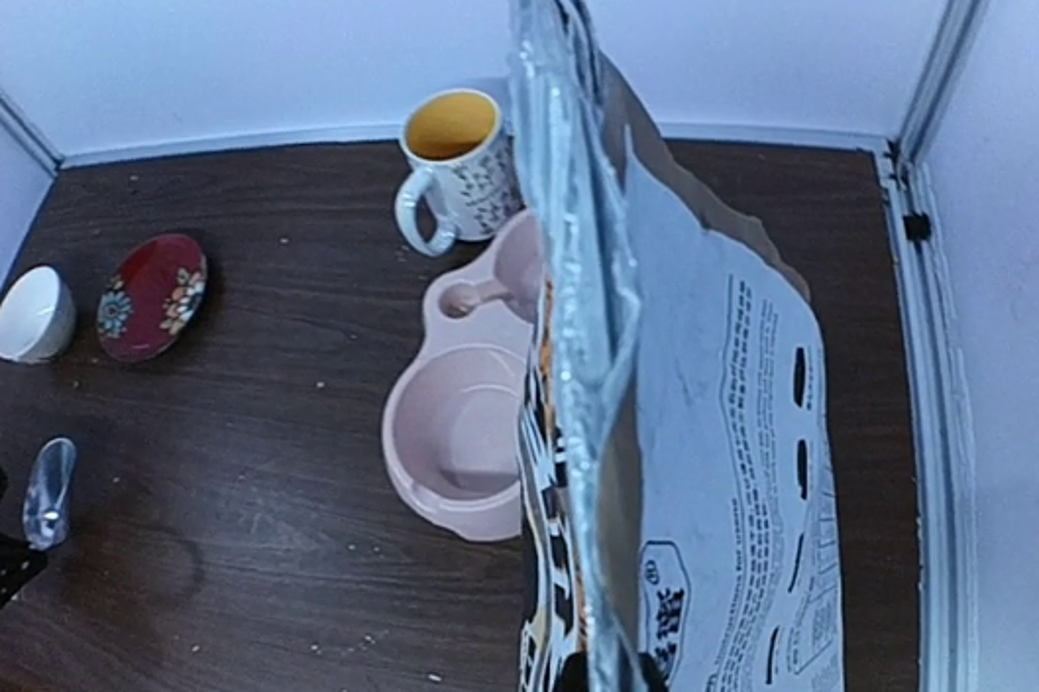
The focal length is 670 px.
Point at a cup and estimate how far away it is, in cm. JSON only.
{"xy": [478, 193], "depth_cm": 55.4}
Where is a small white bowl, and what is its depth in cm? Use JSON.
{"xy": [32, 331], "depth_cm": 59.1}
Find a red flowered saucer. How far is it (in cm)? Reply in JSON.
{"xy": [154, 291], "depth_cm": 62.1}
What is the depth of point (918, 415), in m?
0.515
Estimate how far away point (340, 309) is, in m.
0.598
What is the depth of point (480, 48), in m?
0.615
